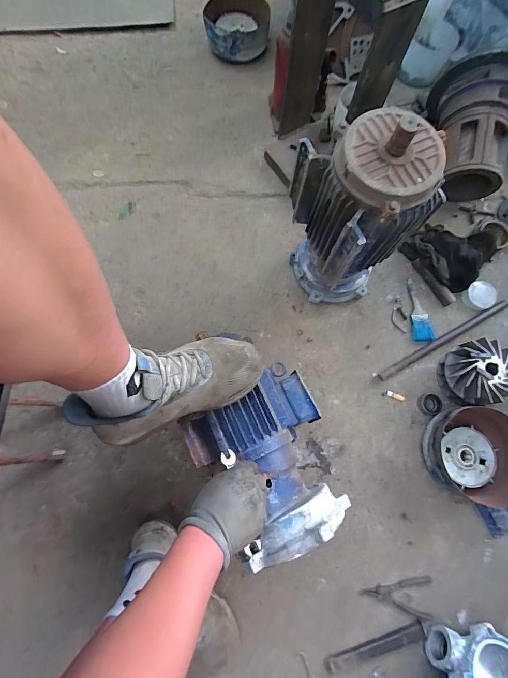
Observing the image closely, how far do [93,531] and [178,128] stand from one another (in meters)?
1.055

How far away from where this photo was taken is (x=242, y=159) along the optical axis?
0.887 metres

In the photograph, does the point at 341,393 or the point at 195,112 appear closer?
the point at 341,393

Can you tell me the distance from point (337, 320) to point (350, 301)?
0.059 m

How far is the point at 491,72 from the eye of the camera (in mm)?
736

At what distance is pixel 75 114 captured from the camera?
96.9cm

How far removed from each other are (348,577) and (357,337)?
505 mm

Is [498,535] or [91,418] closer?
[91,418]

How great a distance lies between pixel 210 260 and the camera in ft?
2.670

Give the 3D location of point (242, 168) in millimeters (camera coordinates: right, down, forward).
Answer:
(-30, -456, 881)

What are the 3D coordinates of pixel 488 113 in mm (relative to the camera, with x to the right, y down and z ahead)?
(528, -507, 742)

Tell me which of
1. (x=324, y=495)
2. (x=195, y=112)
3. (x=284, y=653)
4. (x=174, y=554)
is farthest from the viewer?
(x=195, y=112)

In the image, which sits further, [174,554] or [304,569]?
[304,569]

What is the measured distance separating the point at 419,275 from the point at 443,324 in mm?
136

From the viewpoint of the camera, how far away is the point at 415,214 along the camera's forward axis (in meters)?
0.474

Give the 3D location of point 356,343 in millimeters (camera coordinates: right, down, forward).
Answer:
(245, 12, 784)

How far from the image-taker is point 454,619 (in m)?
0.650

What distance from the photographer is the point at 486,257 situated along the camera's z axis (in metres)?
0.814

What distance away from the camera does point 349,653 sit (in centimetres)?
63.3

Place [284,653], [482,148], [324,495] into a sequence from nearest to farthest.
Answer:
[324,495], [284,653], [482,148]

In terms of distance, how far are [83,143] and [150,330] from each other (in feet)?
1.946

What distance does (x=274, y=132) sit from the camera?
2.937 ft

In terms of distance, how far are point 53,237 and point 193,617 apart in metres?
0.371
